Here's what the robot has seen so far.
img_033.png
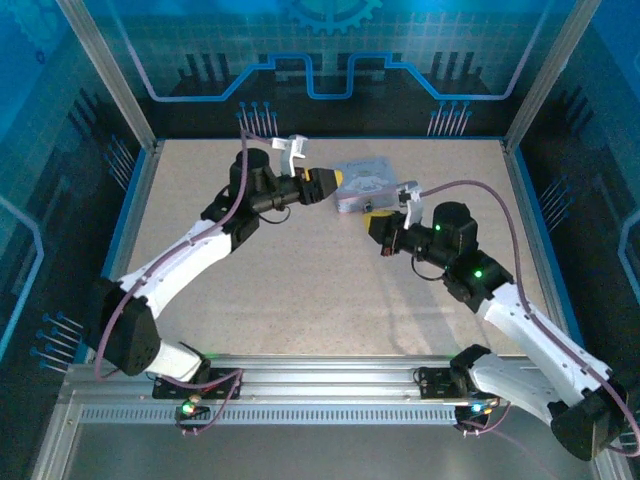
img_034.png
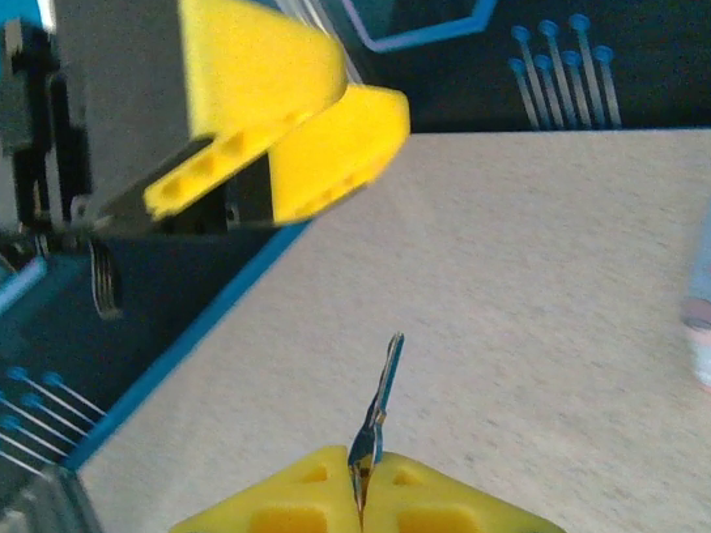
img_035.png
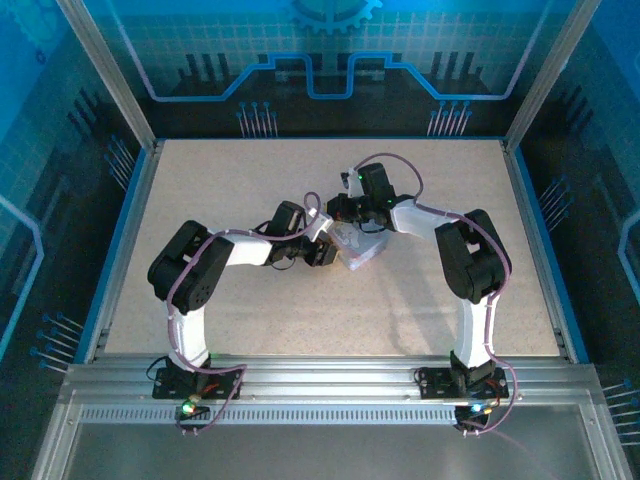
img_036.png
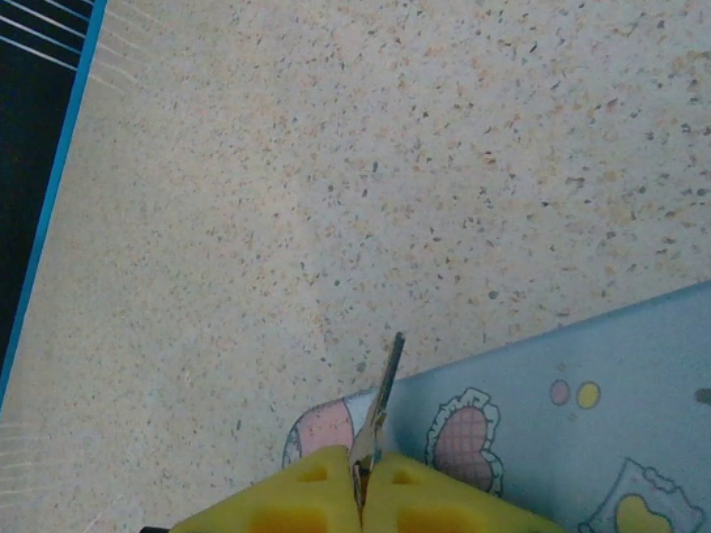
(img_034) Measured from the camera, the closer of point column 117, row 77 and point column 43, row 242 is point column 117, row 77.
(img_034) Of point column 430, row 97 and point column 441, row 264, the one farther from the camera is point column 430, row 97.
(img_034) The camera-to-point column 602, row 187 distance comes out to 0.547 meters.
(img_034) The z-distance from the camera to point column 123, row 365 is 0.748 meters.
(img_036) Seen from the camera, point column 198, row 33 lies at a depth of 0.362 meters.
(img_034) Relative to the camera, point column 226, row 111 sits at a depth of 0.116 meters.
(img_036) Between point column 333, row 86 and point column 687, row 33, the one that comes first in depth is point column 687, row 33.
